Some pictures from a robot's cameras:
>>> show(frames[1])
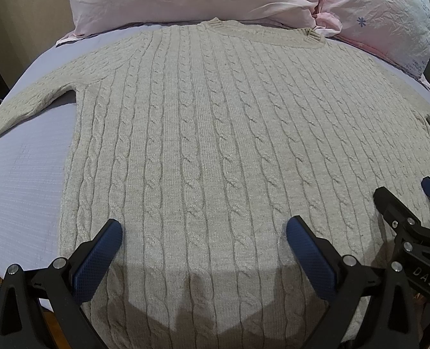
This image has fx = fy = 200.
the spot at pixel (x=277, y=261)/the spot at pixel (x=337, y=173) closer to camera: The spot at pixel (x=277, y=261)
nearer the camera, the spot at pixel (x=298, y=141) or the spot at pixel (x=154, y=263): The spot at pixel (x=154, y=263)
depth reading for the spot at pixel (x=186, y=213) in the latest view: 120 mm
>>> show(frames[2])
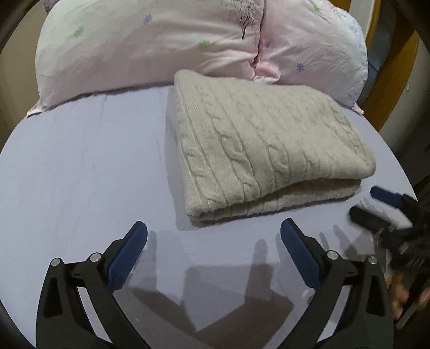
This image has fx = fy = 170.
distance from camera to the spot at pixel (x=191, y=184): 113 mm
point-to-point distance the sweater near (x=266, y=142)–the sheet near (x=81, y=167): 187 mm
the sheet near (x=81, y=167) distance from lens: 138 mm
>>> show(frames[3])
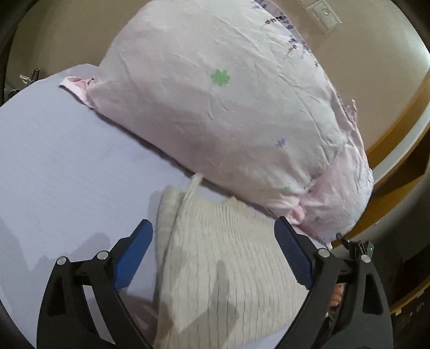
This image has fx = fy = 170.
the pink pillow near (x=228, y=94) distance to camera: 202 mm
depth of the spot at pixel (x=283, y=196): 349 mm
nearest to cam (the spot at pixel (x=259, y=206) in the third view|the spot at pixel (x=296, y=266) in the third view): The spot at pixel (x=296, y=266) in the third view
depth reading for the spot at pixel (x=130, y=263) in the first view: 102 mm
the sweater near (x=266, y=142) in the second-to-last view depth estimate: 118 mm
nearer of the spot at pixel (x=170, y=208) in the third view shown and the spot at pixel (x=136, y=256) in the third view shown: The spot at pixel (x=136, y=256) in the third view shown
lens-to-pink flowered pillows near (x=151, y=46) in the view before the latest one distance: 202 mm
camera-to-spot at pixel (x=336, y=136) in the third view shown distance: 293 mm
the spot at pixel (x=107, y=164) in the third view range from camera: 173 mm
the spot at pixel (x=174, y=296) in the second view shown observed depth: 90 mm
